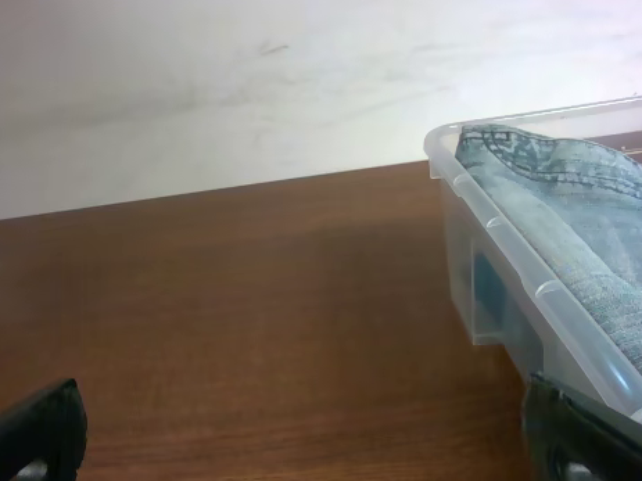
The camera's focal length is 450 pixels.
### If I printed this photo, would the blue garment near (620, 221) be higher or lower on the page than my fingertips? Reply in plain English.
The blue garment near (620, 221) is higher in the photo.

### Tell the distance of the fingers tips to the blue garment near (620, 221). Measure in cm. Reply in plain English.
23.9 centimetres, roughly.

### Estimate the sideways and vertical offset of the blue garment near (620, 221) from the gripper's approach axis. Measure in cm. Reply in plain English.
Move the gripper 17.6 centimetres to the right and 2.8 centimetres down.

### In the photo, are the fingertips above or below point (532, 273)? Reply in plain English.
The fingertips appear below point (532, 273) in the photo.

